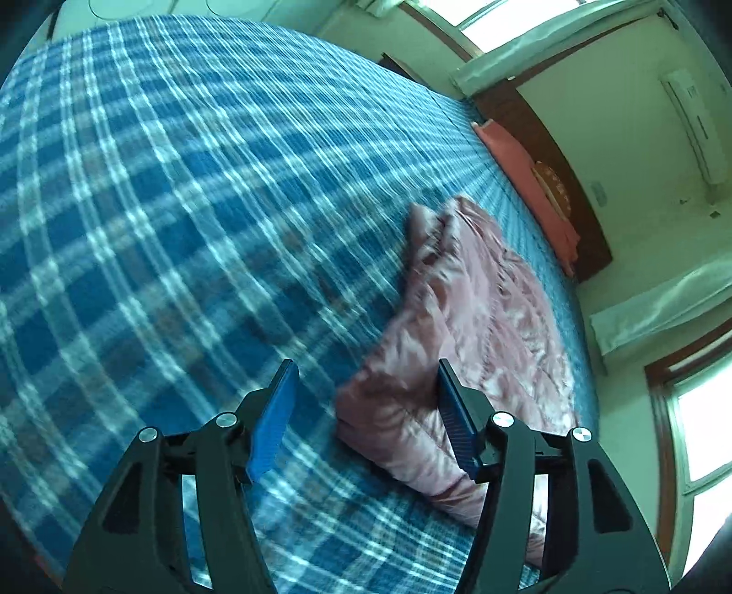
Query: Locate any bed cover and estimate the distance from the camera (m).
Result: (183, 206), 0.11 meters
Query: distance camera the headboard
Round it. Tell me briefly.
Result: Depth: 1.39 meters.
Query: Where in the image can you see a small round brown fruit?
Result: I don't see the small round brown fruit anywhere in the frame.
